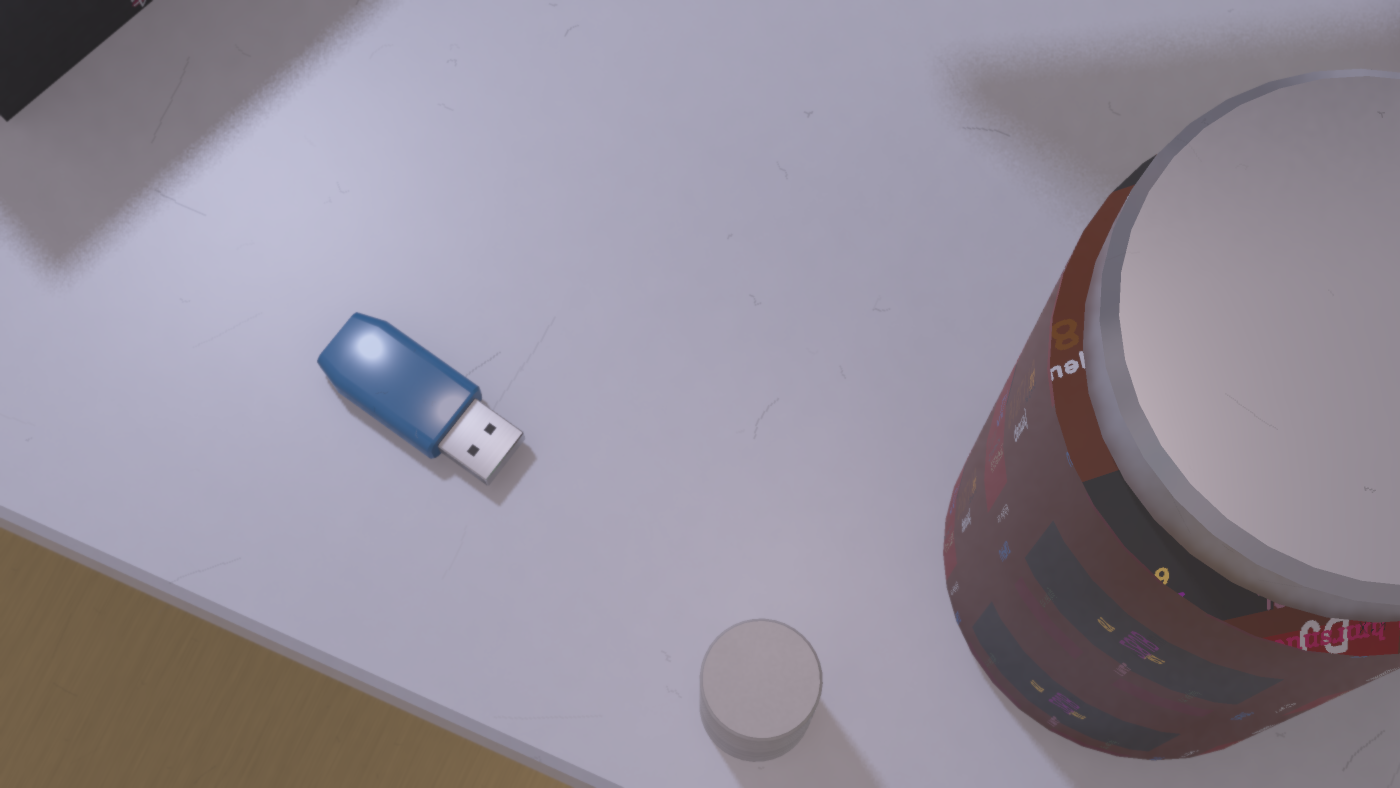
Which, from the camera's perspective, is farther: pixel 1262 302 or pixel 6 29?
pixel 6 29

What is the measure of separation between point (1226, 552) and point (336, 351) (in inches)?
7.82

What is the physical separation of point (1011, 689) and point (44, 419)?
193 mm

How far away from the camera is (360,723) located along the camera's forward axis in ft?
4.008

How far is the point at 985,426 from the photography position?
33.5 centimetres

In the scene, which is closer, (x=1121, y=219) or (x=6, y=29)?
(x=1121, y=219)

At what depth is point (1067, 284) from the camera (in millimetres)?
263

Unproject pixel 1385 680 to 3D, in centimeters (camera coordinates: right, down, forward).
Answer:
(12.9, 5.4, 37.2)

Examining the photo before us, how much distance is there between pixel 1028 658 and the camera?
333 mm

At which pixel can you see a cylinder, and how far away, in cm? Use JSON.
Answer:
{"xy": [759, 689], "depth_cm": 34.0}

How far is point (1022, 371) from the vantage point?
11.35 inches

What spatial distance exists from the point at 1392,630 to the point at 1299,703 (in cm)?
4.8

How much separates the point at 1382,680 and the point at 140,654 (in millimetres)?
991

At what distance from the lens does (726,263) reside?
1.301 feet

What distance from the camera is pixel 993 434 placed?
31.4 cm

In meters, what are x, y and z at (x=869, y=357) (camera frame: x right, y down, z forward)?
(0.034, -0.007, 0.391)

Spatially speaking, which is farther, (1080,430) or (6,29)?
(6,29)

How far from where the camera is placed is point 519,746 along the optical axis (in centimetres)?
36.9
